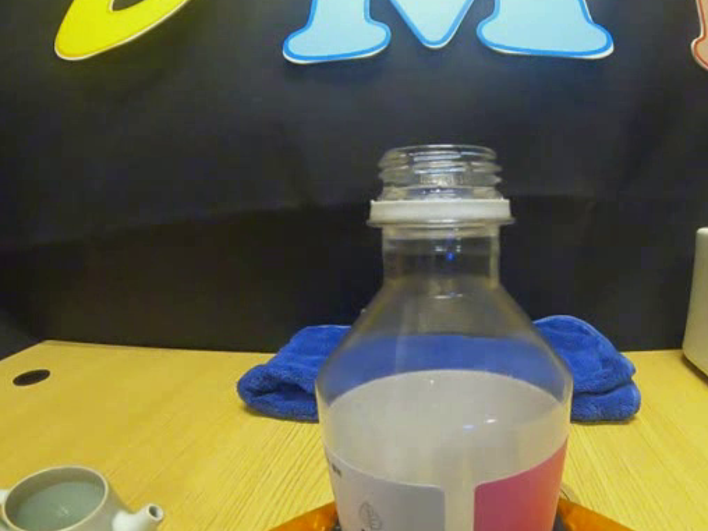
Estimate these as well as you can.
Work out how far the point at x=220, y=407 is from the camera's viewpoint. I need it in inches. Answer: approx. 13.6 in
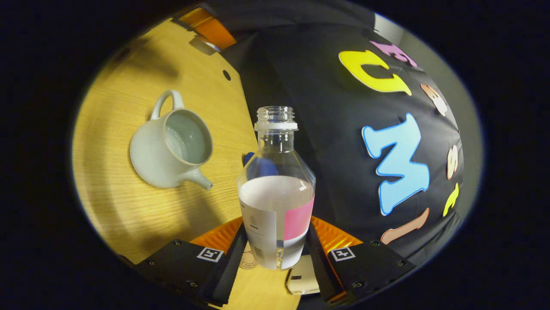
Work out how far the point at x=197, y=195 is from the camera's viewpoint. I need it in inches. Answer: approx. 6.2 in
